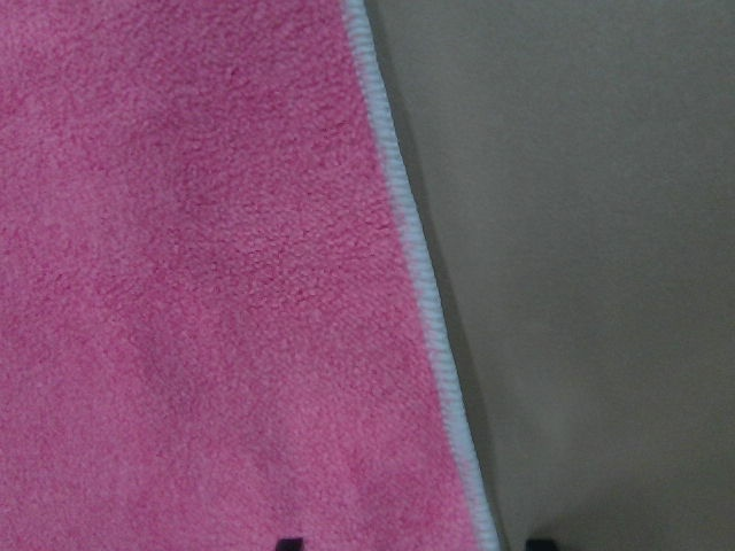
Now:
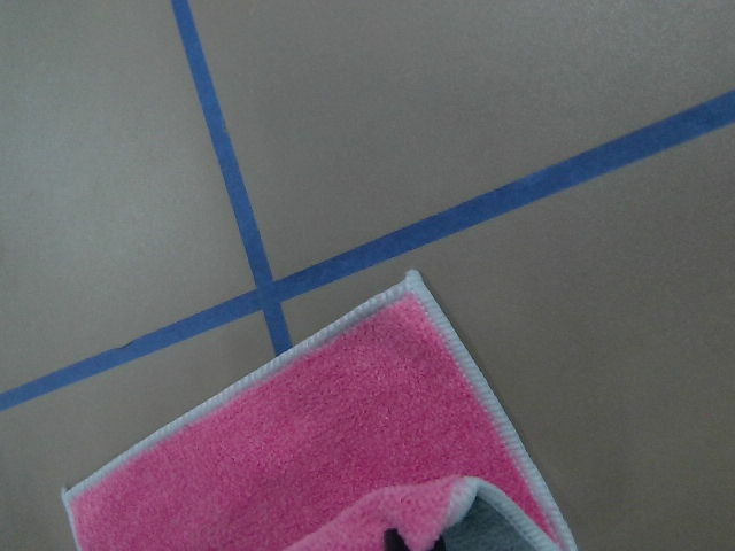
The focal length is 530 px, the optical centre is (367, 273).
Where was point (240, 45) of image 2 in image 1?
out of view
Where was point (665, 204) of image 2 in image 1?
out of view
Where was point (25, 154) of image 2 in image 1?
out of view
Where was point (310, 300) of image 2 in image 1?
out of view
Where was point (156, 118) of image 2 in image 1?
out of view
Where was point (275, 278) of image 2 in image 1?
out of view
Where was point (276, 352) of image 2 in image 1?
out of view
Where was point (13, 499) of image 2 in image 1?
out of view
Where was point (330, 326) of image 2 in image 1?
out of view
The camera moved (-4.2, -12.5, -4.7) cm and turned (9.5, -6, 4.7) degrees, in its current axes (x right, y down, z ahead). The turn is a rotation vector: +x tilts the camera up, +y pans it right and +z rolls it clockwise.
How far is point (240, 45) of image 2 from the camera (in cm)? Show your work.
In image 1: out of view, so can't triangulate
Depth by eye ≈ 25.5 cm
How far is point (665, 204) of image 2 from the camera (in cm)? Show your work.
In image 1: out of view, so can't triangulate
Depth by eye ≈ 18.3 cm
